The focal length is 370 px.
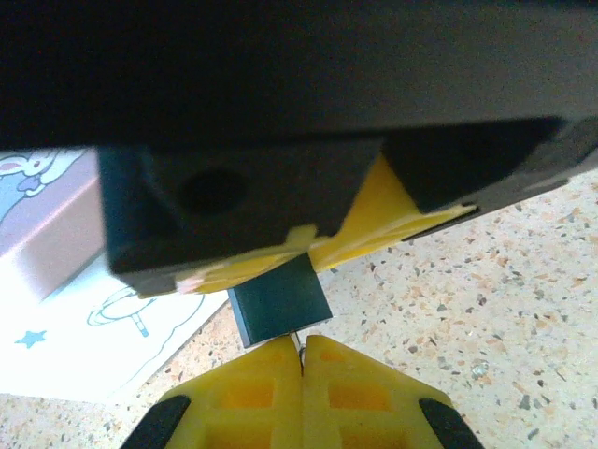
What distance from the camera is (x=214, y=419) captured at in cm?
5.8

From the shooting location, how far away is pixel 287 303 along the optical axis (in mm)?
85

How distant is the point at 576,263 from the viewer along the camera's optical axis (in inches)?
4.28

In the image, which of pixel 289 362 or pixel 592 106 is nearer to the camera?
pixel 592 106

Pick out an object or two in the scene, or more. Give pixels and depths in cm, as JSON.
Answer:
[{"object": "padlock", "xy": [278, 301], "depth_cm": 8.5}]

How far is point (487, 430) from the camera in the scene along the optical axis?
0.103 metres

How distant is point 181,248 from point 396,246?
0.358 feet

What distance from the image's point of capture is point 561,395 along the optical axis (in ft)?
0.324

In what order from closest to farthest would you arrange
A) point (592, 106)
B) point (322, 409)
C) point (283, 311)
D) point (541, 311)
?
1. point (592, 106)
2. point (322, 409)
3. point (283, 311)
4. point (541, 311)

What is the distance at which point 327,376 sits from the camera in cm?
7.1

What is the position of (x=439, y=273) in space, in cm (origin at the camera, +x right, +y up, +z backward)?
(4.8, -1.7, -12.5)

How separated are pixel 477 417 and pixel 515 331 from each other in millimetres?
28

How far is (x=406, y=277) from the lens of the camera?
12.9 centimetres

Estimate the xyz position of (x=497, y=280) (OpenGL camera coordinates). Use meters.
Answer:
(0.064, -0.018, -0.116)

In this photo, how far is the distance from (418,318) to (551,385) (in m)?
0.040

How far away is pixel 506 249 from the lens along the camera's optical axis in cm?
11.8

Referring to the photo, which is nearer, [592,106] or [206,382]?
[592,106]

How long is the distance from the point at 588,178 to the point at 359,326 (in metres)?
0.089
